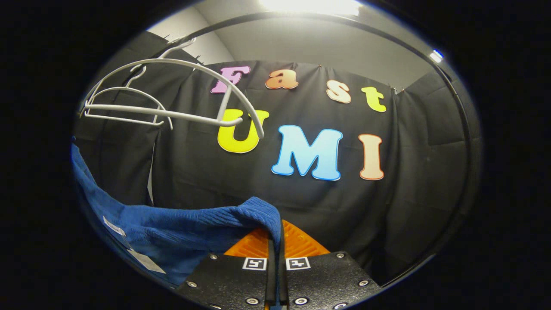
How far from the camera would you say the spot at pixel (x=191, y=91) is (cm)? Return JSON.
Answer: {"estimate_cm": 83.3}
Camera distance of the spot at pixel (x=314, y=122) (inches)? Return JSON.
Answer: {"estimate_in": 28.2}
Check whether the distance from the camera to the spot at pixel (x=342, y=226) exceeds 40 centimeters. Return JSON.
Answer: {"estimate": true}
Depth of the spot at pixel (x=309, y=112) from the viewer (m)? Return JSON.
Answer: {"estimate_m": 0.731}
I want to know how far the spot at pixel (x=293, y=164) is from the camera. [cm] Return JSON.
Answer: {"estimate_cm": 68.7}
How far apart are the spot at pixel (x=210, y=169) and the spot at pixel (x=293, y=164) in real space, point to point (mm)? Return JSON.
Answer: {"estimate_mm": 448}
